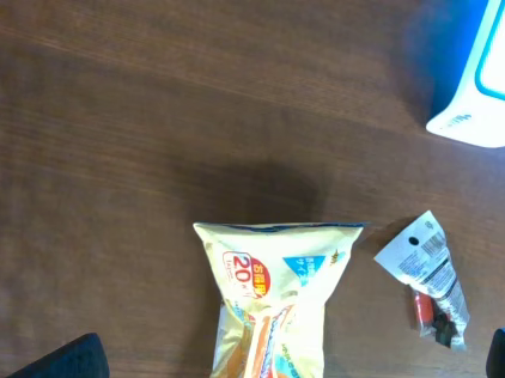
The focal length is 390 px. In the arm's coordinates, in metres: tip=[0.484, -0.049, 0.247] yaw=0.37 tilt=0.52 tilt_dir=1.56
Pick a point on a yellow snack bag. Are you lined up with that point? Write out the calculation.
Yellow snack bag: pixel (279, 262)
Going straight down, the gripper lands at: (245, 269)
Error right in the picture: about 0.025 m
Error up in the picture: about 0.004 m
Picture right, in the arm's axes = (cos(yaw), sin(yaw)) = (cos(0.37), sin(0.37)) = (0.932, 0.362)
Picture up, in the arm's axes = (-sin(yaw), cos(yaw)) = (-0.362, 0.932)
Move = error right * picture right + error up * picture up = 0.025 * (0.932, 0.362) + 0.004 * (-0.362, 0.932) = (0.022, 0.013) m
Target = tip + move = (0.484, -0.049) + (0.022, 0.013) = (0.506, -0.036) m
Distance to move = sqrt(0.022^2 + 0.013^2) = 0.026 m
Lined up (within 0.02 m)? 0.026 >= 0.02, so no
